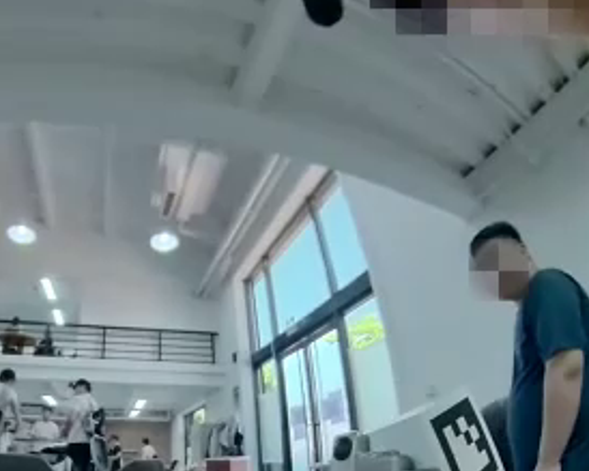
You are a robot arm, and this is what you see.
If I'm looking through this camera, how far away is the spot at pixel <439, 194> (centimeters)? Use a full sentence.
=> Measured from the camera, the spot at pixel <439, 194> is 271.4 centimeters away.
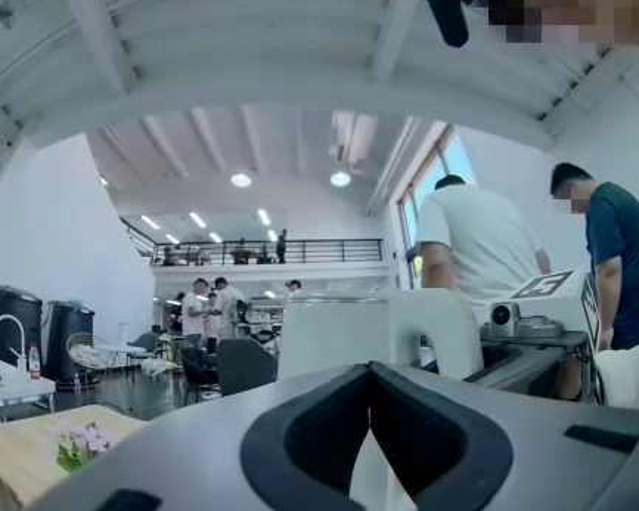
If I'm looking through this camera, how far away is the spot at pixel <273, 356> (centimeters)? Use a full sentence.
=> Measured from the camera, the spot at pixel <273, 356> is 150.8 centimeters away.
